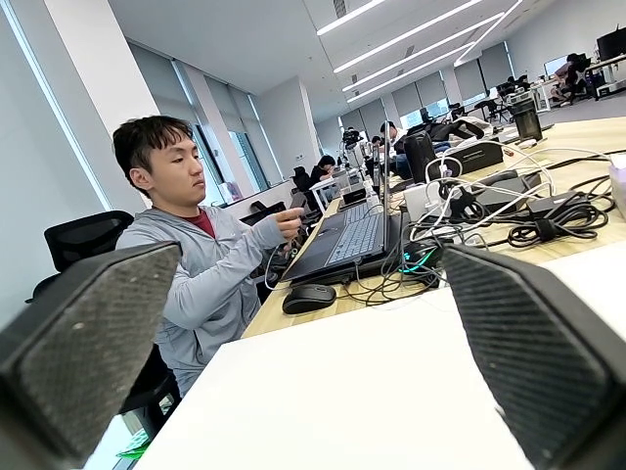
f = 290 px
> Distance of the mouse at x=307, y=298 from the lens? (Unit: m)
Looks like 0.588 meters.
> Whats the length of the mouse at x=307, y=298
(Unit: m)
Looks like 0.109 meters.
